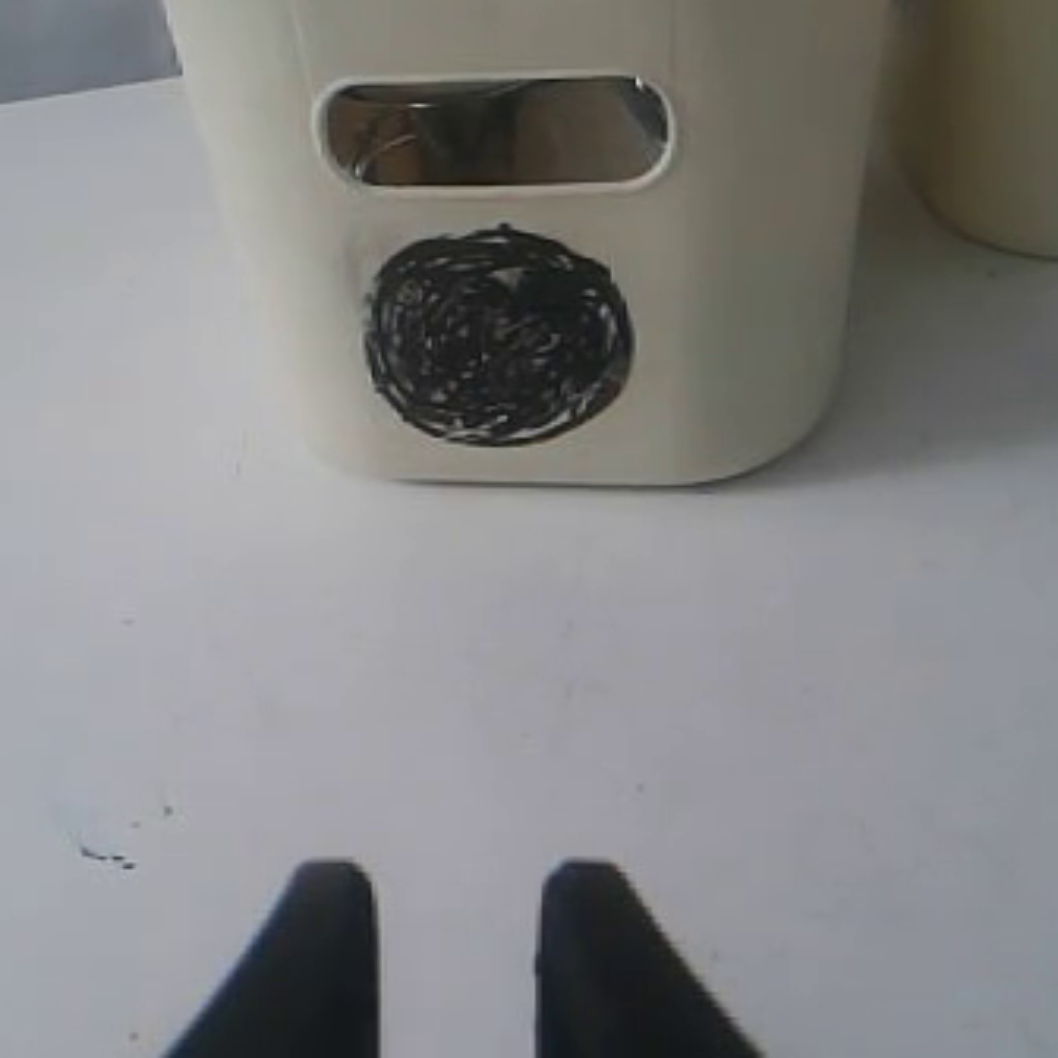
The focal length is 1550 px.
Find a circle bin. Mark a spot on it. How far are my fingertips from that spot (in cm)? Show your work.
Where the fingertips would meet: at (456, 973), depth ≈ 12.0 cm
Circle bin: at (725, 250), depth ≈ 37.3 cm
Forward = object depth − fingertip depth = 37.3 − 12.0 = 25.3 cm
Right of the fingertips ≈ 6.8 cm
Down from the fingertips ≈ -10.6 cm
Total distance = √(forward² + right² + down²) = √(25.3² + 6.8² + (-10.6)²) = 28.3 cm
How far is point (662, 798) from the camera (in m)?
0.35
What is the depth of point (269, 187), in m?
0.38
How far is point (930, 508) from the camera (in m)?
0.42
